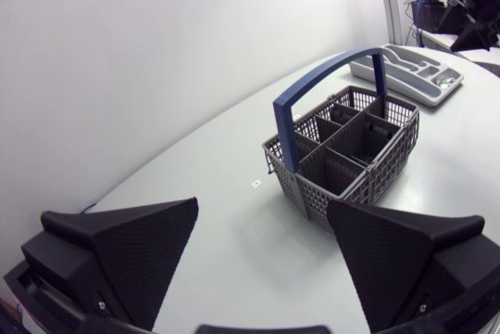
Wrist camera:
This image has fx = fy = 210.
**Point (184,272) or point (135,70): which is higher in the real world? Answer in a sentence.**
The one that's higher is point (135,70).

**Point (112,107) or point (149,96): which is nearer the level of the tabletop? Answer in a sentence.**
The one that's lower is point (149,96).

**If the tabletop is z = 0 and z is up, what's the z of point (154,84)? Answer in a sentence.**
Measured up from the tabletop, point (154,84) is at 205 millimetres.

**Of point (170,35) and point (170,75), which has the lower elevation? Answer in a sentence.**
The one that's lower is point (170,75).

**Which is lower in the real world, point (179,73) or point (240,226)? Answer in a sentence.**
The one that's lower is point (240,226).

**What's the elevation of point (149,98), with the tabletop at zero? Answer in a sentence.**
Point (149,98) is 175 millimetres above the tabletop.

